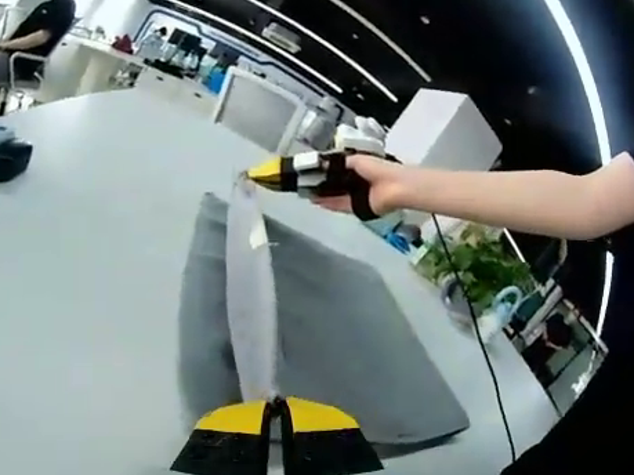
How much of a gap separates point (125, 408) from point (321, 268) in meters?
0.33

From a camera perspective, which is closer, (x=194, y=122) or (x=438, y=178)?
(x=438, y=178)

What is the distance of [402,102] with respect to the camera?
5101 millimetres

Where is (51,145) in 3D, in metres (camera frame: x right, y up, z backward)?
(-0.320, 0.127, -0.237)

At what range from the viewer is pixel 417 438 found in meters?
0.23

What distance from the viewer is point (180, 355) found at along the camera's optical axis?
16.0cm

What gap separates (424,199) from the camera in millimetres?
315

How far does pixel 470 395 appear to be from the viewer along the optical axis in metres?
0.40

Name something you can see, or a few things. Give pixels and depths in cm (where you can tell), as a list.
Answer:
- white table (37, 305): 11.0 cm
- seated person (21, 33)
- taut ridge (250, 305)

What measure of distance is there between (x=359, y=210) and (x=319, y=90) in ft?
22.89

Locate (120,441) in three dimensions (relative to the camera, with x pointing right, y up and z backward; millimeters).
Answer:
(-93, -97, -91)

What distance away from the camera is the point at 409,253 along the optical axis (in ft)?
3.60

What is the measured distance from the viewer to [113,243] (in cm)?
20.0

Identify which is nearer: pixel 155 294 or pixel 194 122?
pixel 155 294

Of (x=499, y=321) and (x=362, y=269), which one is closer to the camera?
(x=362, y=269)

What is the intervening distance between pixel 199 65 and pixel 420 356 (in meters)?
6.04

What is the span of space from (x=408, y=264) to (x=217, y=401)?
2.894 ft

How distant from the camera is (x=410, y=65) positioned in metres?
3.61
